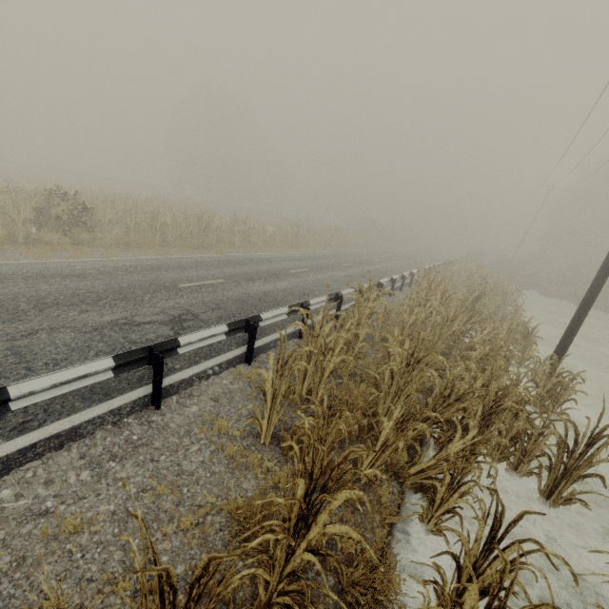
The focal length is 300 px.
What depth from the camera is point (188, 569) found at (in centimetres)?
273

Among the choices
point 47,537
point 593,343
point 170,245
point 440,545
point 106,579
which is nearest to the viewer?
point 106,579

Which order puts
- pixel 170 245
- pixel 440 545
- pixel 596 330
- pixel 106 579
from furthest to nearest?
pixel 596 330
pixel 170 245
pixel 440 545
pixel 106 579

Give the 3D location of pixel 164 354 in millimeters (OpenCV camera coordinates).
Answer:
(-2130, 758, 4621)

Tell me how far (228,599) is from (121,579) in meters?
0.89

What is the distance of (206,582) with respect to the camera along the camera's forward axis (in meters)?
1.45

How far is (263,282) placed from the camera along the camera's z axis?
11.3 meters

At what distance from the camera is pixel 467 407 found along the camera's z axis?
16.1 feet

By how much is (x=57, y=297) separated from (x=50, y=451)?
175 inches

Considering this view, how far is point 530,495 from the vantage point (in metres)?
5.16

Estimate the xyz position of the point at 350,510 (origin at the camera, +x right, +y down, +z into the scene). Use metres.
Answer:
(0.55, 2.47, 3.64)

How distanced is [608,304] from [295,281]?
3075 cm

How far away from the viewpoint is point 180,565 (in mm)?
2746

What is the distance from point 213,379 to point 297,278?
26.7 feet

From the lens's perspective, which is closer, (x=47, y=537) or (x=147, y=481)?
(x=47, y=537)

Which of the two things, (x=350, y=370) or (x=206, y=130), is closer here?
(x=350, y=370)

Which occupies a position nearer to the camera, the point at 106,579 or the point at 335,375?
the point at 106,579

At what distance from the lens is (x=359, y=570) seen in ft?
9.27

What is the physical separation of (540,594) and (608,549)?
1.83 m

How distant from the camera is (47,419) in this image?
3.73 meters

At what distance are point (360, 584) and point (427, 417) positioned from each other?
2.67m
